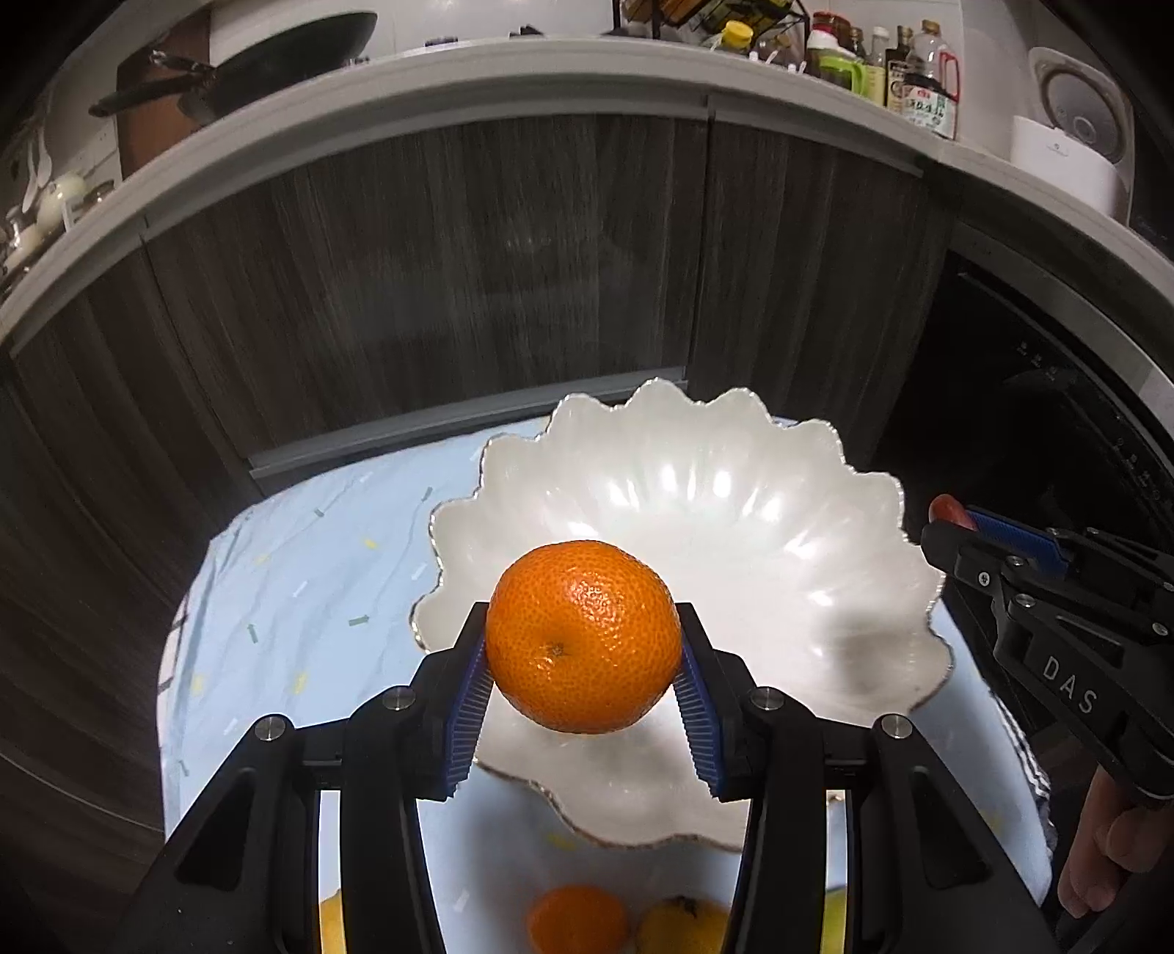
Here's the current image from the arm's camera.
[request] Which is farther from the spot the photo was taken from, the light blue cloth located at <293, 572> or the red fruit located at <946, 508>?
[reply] light blue cloth
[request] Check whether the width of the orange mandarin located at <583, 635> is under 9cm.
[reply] yes
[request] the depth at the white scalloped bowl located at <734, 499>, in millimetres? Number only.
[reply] 300
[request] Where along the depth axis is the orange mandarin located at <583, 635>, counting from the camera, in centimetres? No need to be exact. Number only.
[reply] 9
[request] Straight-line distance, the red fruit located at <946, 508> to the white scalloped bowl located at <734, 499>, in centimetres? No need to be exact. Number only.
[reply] 17
